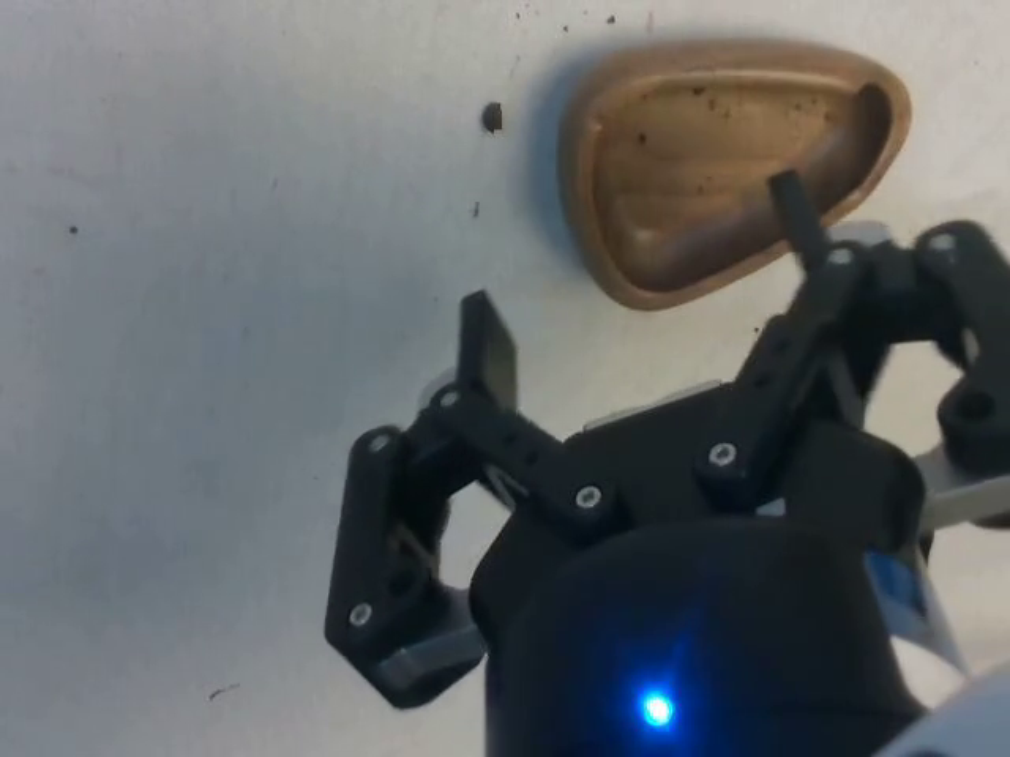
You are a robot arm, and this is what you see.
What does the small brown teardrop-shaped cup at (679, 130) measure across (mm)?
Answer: Around 67 mm across.
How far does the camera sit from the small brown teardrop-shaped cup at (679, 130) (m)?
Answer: It's 0.270 m away.
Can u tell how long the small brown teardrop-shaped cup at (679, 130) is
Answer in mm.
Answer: 94 mm.
